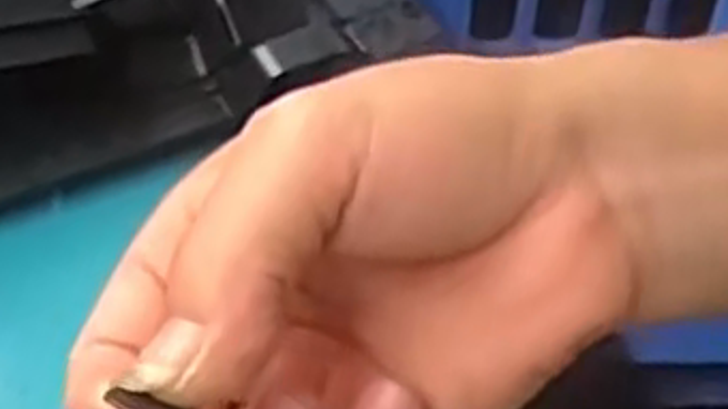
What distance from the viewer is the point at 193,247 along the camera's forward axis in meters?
0.233

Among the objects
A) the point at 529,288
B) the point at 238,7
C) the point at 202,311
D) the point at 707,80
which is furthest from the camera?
the point at 238,7

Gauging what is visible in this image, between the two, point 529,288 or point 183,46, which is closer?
point 529,288

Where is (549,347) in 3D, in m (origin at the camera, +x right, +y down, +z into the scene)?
(0.035, 0.027, 0.266)

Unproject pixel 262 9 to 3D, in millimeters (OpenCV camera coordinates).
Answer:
(-29, -56, 390)

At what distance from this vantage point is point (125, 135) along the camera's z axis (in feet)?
1.241

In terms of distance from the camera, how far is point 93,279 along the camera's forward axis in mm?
358

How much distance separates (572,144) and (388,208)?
43mm

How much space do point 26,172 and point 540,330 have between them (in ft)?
0.553

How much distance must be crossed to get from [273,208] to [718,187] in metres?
0.099

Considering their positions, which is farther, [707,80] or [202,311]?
[707,80]

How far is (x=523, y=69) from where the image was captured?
0.275 metres

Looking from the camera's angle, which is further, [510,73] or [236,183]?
[510,73]

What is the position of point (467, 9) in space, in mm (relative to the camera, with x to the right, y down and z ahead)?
(44, -82, 571)

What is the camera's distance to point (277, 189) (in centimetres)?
23.5

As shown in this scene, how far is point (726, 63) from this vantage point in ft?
0.967

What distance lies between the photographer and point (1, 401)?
329mm

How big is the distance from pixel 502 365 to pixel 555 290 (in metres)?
0.018

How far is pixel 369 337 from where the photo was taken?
0.281m

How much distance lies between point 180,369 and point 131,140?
0.163 metres

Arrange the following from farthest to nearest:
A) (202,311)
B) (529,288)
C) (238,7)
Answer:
(238,7), (529,288), (202,311)

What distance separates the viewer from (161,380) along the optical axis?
225mm

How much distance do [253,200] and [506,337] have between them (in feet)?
0.203
